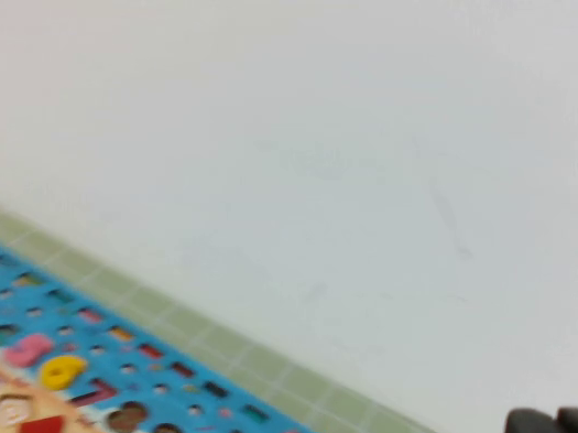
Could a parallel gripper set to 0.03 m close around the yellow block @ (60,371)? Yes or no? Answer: No.
